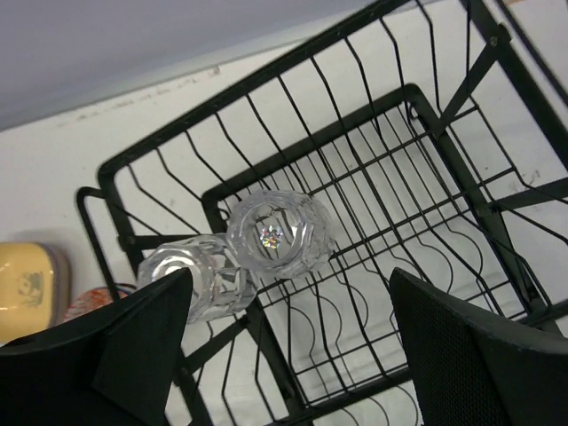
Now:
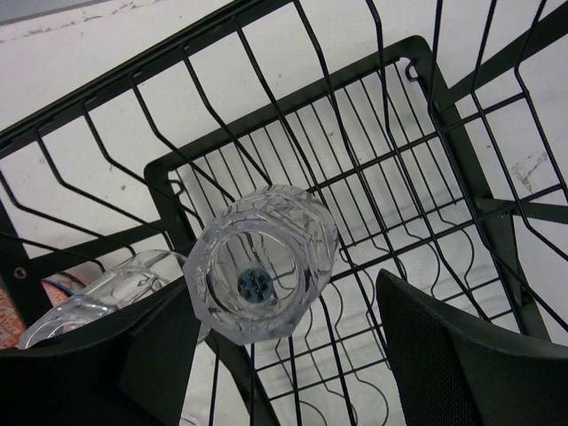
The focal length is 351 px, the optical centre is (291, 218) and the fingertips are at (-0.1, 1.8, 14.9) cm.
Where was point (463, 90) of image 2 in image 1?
[449, 116]
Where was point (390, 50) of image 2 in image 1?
[393, 95]
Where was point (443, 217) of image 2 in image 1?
[451, 228]
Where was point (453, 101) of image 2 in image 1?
[443, 128]
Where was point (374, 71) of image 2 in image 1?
[381, 113]
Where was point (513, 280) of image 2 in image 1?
[519, 276]
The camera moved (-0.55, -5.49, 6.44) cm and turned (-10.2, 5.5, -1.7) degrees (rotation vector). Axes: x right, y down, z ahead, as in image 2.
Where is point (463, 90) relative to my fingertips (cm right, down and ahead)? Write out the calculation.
Match in image 1: (449, 116)
Lens distortion: small
With the camera's turn undone = (449, 116) rotated by (10.2, -5.5, 1.7) degrees = (423, 54)
Parallax in x = 423 - 463 = -40 px
Pixels from centre = 423 - 291 = 132 px
Depth = (focal length × move right - pixels from centre × move ahead) / parallax = (351 × (-0.55) - 132 × 6.44) / (-40) = (-193.05 - 850.08) / (-40) = -1043.13 / (-40) = 26.1 cm
Right of the camera ≈ 13.1 cm
Down from the camera ≈ -9.7 cm
From the fingertips = (right, down, depth) - fingertips = (13.1, -9.7, 26.1) - (-0.1, 1.8, 14.9) = (13.2, -11.5, 11.2) cm
If I closed now, would that point be between the fingertips? no
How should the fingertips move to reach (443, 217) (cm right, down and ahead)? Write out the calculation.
Match in image 1: (451, 228)
Lens distortion: small
With the camera's turn undone = (451, 228) rotated by (10.2, -5.5, 1.7) degrees = (414, 170)
Parallax in y = 170 - 217 = -47 px
Pixels from centre = 170 - 218 = -48 px
Depth = (focal length × move down - pixels from centre × move ahead) / parallax = (351 × (-5.49) - (-48) × 6.44) / (-47) = (-1926.99 - (-309.12)) / (-47) = -1617.87 / (-47) = 34.4 cm
Right of the camera ≈ 15.1 cm
Down from the camera ≈ -0.1 cm
From the fingertips = (right, down, depth) - fingertips = (15.1, -0.1, 34.4) - (-0.1, 1.8, 14.9) = (15.2, -1.9, 19.5) cm
If I closed now, would that point be between the fingertips? no
